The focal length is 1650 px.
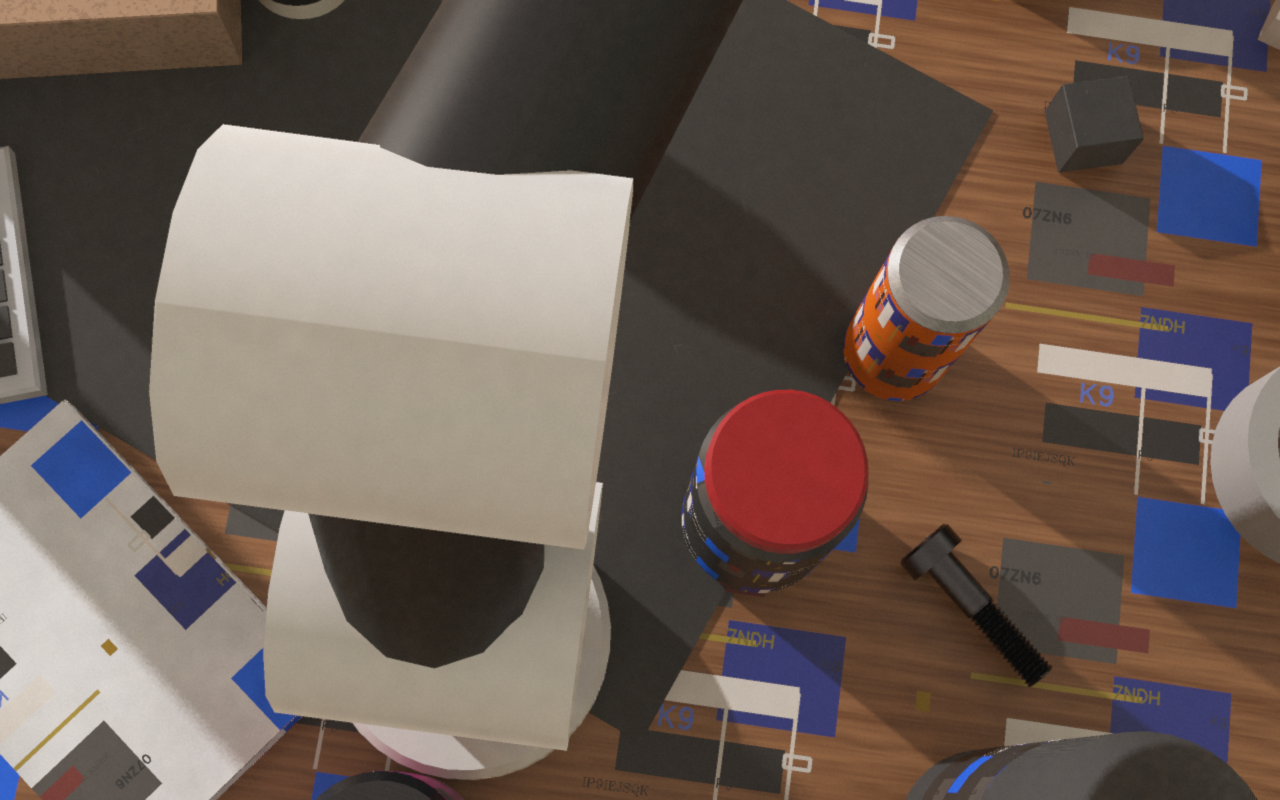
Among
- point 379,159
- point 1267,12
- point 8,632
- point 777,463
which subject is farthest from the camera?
point 1267,12

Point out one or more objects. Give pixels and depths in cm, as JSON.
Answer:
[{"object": "can", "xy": [925, 307], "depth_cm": 70.6}, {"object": "bolt", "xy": [974, 601], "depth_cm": 79.1}]

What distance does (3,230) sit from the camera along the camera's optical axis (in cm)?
82.5

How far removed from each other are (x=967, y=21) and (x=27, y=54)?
488 millimetres

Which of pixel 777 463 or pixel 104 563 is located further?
pixel 104 563

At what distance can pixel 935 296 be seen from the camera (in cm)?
70.7

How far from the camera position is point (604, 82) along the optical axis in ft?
1.468

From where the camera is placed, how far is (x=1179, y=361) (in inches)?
33.30

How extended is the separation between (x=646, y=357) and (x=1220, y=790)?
0.381 metres

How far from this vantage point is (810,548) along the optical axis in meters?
0.688

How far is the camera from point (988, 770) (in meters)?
0.664

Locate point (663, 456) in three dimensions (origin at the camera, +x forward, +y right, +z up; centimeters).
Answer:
(82.3, 1.2, -2.8)

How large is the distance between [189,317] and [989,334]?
1.745ft

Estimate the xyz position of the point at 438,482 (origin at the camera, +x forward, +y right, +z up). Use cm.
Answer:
(41.4, -5.0, -2.1)

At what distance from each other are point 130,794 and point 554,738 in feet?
0.873

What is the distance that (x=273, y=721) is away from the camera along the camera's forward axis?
77.0 centimetres

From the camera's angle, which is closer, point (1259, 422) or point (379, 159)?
point (379, 159)

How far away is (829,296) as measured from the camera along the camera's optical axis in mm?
846
